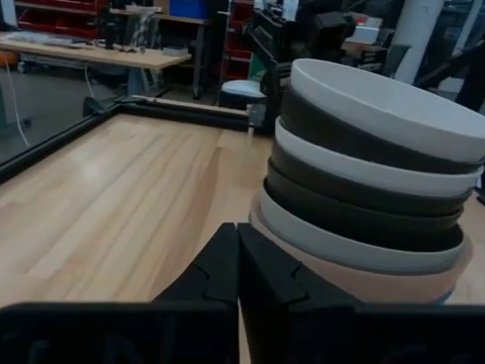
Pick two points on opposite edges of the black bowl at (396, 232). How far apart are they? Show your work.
Physical size ~ 12.4 cm
Edges: (266, 190), (462, 239)
Apparent size = sqrt((462 - 266)**2 + (239 - 190)**2) = 202 px
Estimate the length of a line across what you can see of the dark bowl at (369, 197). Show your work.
Physical size ~ 11.1 cm
Edges: (274, 165), (461, 209)
Apparent size = sqrt((461 - 274)**2 + (209 - 165)**2) = 192 px
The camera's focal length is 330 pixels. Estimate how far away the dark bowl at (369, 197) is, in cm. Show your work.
Depth = focal length * physical size / apparent size = 330 * 11.1 / 192 = 19.1 cm
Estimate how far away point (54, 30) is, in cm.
495.2
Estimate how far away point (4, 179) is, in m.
0.436
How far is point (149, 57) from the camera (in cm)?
226.3
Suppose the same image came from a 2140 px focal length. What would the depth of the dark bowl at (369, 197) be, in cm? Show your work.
Depth = focal length * physical size / apparent size = 2140 * 11.1 / 192 = 123.7 cm
